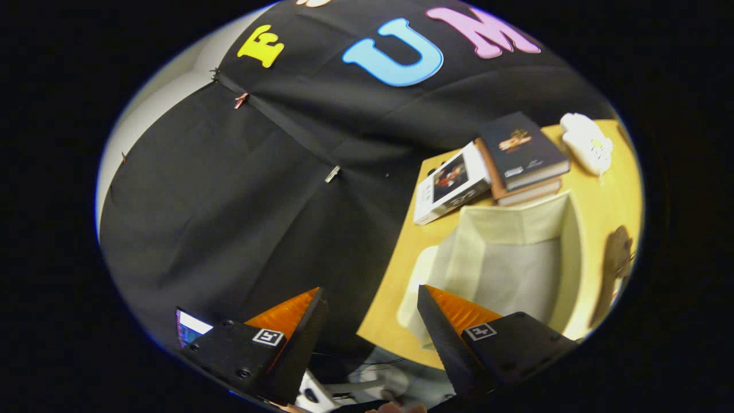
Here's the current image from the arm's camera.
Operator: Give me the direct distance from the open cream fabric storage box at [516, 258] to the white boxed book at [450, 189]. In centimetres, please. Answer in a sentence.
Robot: The distance of the open cream fabric storage box at [516, 258] from the white boxed book at [450, 189] is about 29.1 cm.
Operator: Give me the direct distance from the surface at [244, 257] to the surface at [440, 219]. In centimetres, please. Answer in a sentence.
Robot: The distance of the surface at [244, 257] from the surface at [440, 219] is about 75.5 cm.
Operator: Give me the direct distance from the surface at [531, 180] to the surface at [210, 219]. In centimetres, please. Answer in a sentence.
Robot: The distance of the surface at [531, 180] from the surface at [210, 219] is about 102.2 cm.
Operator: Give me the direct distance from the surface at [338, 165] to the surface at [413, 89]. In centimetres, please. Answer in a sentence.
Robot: The distance of the surface at [338, 165] from the surface at [413, 89] is about 58.3 cm.
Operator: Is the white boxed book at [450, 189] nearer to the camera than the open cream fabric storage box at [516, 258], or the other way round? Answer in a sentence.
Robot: Weighing the open cream fabric storage box at [516, 258] against the white boxed book at [450, 189] for camera distance, the nearer is the open cream fabric storage box.
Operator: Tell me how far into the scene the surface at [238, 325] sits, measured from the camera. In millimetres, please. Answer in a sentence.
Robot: The camera is separated from the surface at [238, 325] by 61 mm.
